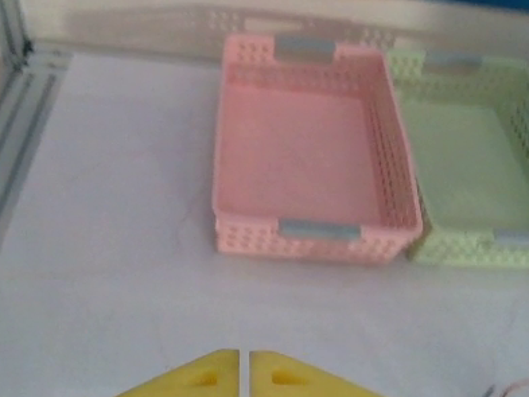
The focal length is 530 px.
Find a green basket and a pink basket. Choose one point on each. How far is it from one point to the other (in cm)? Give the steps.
Green basket: pixel (512, 199), depth ≈ 66.2 cm
Pink basket: pixel (314, 170), depth ≈ 65.4 cm
Gap across the image ≈ 25.4 cm
Depth gap = 66.2 - 65.4 = 0.8 cm
Total distance = √(gap across the image² + depth gap²) = √(25.4² + 0.8²) = 25.4 cm
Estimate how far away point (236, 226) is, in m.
0.514
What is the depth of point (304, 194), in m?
0.630
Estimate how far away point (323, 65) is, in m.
0.697
